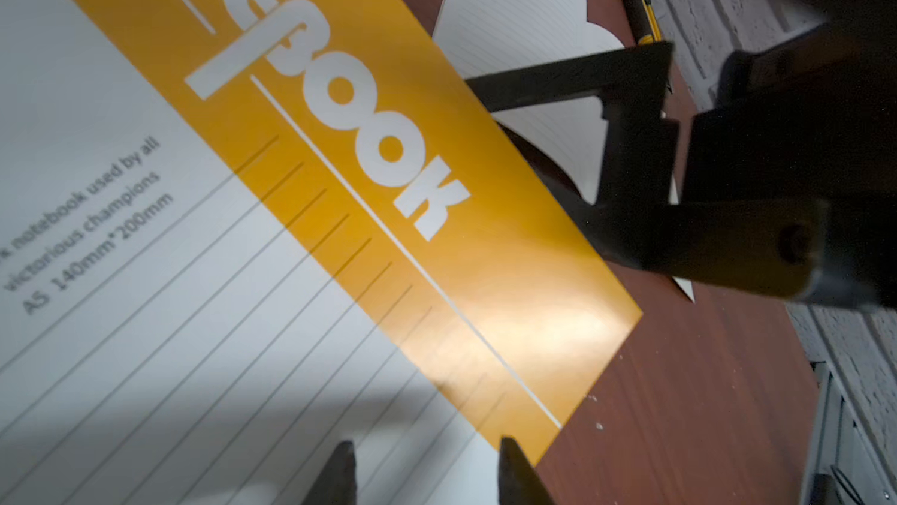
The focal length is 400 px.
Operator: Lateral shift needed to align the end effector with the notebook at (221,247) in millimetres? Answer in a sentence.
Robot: The horizontal offset in the image from the tool tip to the notebook at (221,247) is 52mm to the left.
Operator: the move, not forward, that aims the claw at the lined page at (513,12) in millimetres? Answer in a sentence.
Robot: In the wrist camera view, aligning the jaws with the lined page at (513,12) takes a move of 56mm to the right and 85mm up.
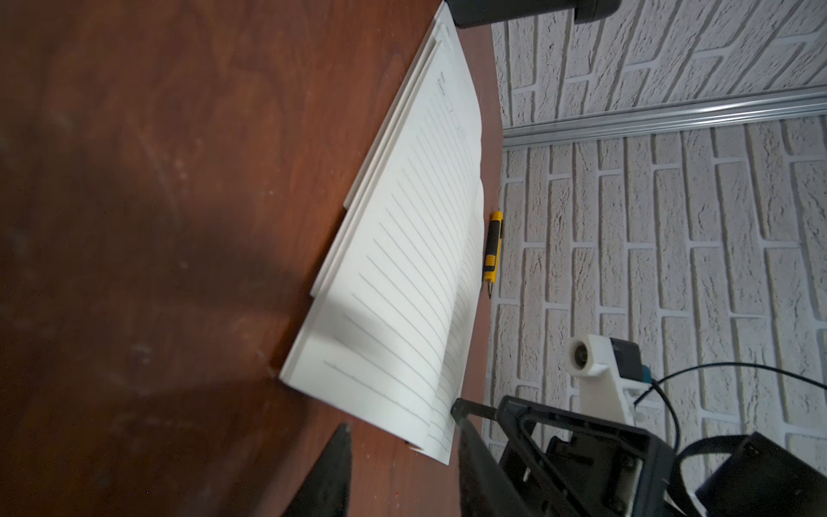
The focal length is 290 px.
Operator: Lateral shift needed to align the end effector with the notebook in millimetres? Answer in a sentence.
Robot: The horizontal offset in the image from the tool tip to the notebook is 13mm to the left.
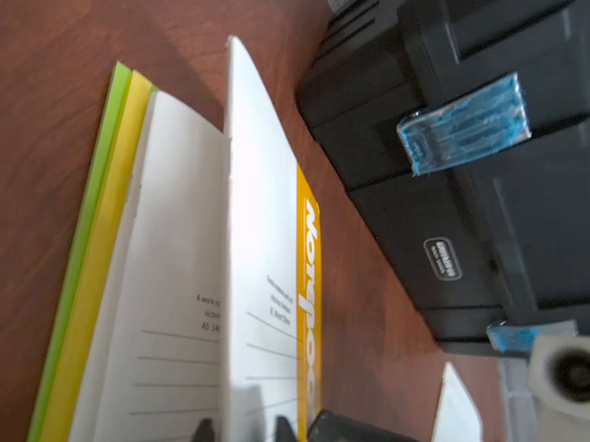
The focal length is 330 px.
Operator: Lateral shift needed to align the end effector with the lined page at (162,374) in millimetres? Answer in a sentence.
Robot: The horizontal offset in the image from the tool tip to the lined page at (162,374) is 31mm to the left.
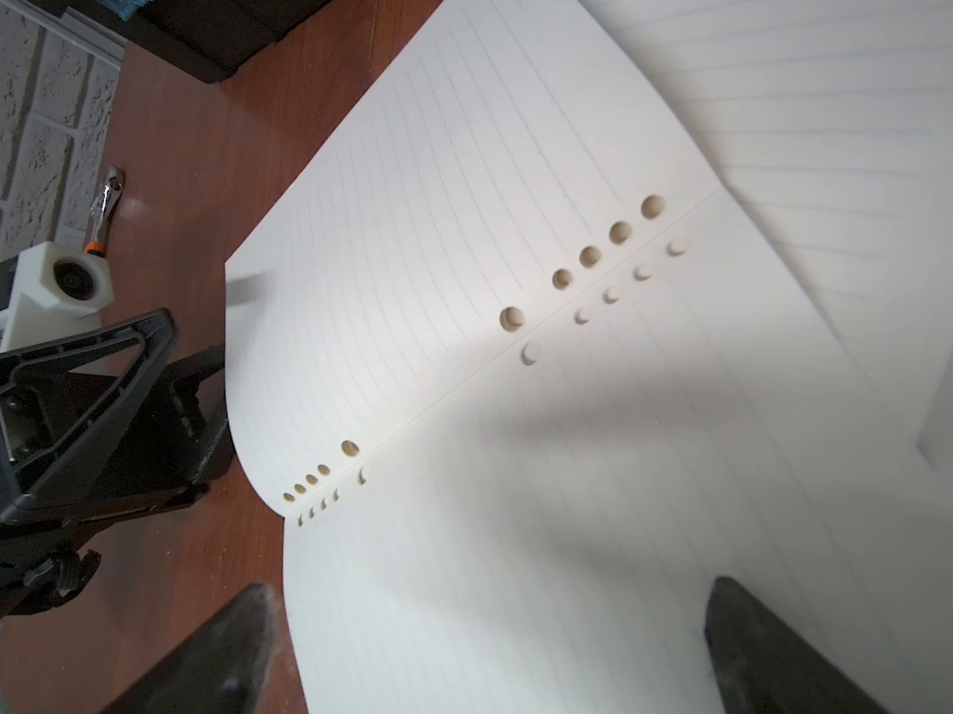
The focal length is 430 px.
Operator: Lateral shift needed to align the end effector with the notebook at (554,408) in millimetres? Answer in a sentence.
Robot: The horizontal offset in the image from the tool tip to the notebook at (554,408) is 16mm to the right.
